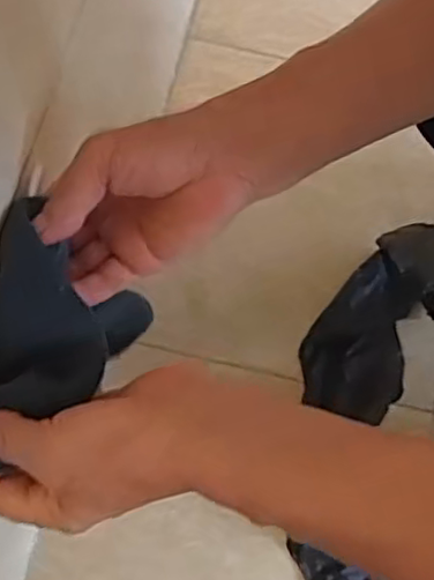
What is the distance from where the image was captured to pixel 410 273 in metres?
0.631

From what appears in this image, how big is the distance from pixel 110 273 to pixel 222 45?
14.86 inches

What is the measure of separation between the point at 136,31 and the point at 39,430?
460mm

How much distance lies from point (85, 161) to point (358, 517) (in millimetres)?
210

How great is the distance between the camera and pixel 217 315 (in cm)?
64.5

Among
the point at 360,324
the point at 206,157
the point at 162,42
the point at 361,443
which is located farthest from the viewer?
the point at 162,42

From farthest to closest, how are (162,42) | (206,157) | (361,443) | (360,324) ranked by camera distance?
1. (162,42)
2. (360,324)
3. (206,157)
4. (361,443)

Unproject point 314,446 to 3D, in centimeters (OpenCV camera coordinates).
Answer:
(4.2, 6.7, 31.5)

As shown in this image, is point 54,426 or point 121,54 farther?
point 121,54

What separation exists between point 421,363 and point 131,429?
372 millimetres

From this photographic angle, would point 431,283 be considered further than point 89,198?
Yes

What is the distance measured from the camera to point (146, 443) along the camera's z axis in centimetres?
32.0

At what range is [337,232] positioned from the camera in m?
0.649

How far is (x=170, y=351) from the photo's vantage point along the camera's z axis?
0.638 meters

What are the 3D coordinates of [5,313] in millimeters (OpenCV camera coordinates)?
(-104, 11, 372)

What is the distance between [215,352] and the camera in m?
0.642

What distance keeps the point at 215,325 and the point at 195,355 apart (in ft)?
0.101

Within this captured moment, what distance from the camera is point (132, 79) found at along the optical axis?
2.239ft

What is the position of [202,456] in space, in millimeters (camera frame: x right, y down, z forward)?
(-6, 71, 318)

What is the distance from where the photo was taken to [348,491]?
11.91 inches

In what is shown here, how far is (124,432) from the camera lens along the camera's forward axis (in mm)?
322

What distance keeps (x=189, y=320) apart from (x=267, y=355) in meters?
0.074

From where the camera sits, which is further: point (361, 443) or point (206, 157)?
point (206, 157)
